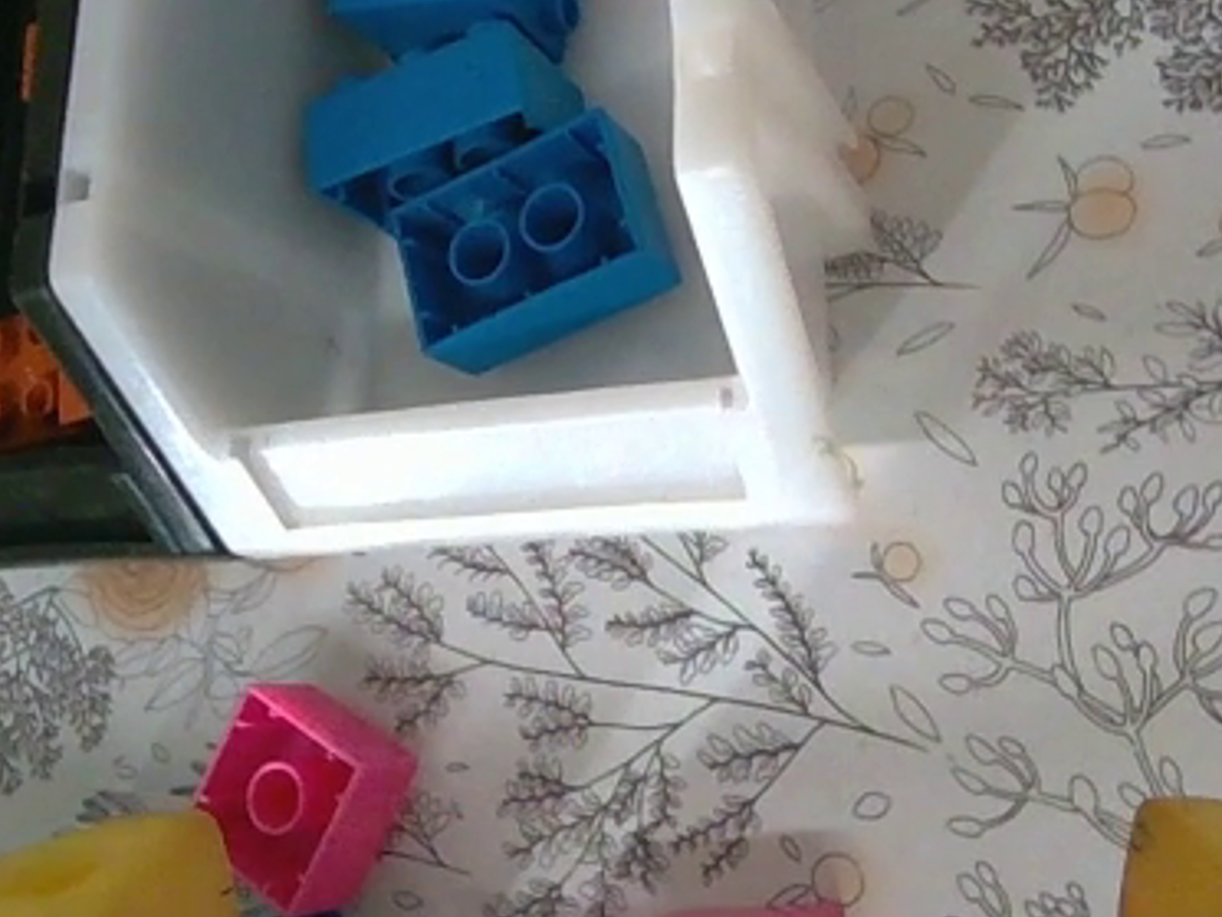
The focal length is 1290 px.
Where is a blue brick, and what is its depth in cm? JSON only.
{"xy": [540, 244], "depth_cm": 24.0}
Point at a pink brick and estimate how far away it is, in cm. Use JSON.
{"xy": [307, 787], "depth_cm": 23.7}
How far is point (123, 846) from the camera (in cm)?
8.3
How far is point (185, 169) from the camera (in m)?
0.23
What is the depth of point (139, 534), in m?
0.25
